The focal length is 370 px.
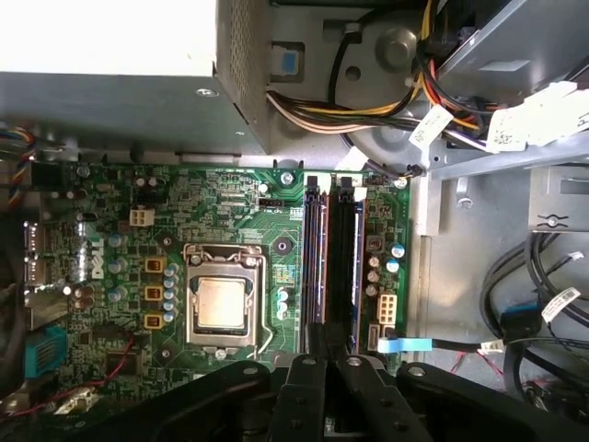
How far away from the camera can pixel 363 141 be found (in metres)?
0.241

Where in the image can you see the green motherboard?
(166, 213)

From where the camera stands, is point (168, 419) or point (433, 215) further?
point (433, 215)

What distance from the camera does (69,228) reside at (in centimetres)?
23.8

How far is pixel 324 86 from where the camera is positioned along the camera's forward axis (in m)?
0.239

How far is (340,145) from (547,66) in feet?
0.380

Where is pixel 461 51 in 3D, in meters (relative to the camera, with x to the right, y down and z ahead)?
(0.076, -0.079, 0.165)

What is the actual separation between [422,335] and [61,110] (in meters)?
0.245

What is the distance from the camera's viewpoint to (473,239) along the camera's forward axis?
25.1 cm

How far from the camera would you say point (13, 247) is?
0.597ft

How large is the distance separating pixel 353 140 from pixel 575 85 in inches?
5.36

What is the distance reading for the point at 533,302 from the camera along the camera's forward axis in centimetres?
24.6

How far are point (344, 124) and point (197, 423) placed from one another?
0.188 metres

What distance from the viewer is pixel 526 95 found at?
21.3cm

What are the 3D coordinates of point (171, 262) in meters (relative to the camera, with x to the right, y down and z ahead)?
(-0.081, 0.025, 0.237)

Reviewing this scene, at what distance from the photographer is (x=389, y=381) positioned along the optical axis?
0.340 feet

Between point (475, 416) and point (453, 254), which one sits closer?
point (475, 416)

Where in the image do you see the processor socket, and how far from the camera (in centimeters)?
(220, 304), 23.3 centimeters

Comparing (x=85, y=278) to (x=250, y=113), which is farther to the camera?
(x=85, y=278)
